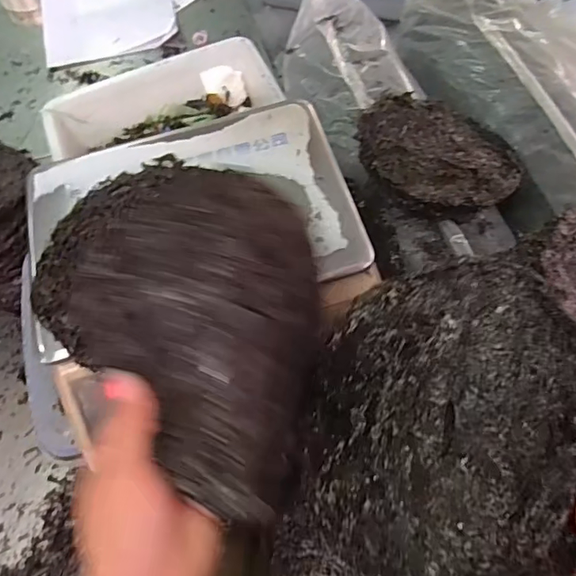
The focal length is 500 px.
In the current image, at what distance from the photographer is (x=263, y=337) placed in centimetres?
31.2

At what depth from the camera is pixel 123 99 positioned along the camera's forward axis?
0.851 meters

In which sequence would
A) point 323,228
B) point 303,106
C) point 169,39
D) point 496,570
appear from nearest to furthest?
point 496,570, point 323,228, point 303,106, point 169,39

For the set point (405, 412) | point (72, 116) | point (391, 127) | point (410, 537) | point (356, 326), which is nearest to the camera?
point (410, 537)

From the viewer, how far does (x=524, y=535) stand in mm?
261

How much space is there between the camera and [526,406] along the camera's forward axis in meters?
0.289

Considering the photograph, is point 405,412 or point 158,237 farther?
point 405,412

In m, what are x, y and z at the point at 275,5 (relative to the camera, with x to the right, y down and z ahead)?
(-0.029, -0.656, 1.148)

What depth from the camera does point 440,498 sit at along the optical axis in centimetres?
29.1

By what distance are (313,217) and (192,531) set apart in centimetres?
31.3

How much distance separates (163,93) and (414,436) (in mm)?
755

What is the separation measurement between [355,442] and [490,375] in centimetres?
9.8

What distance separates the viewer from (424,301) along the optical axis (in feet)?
1.199

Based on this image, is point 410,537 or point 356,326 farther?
point 356,326

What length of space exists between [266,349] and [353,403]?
8.4cm

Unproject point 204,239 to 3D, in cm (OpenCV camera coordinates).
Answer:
(-4.9, -2.9, 29.8)

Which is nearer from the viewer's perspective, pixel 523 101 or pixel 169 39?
pixel 523 101

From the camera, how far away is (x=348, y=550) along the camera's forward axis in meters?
0.311

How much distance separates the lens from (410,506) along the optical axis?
0.298 metres

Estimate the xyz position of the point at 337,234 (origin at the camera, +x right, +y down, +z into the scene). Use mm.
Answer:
(48, -52, 491)

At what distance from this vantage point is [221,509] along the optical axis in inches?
11.07

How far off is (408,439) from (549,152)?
48.8cm

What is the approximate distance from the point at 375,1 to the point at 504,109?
491 mm
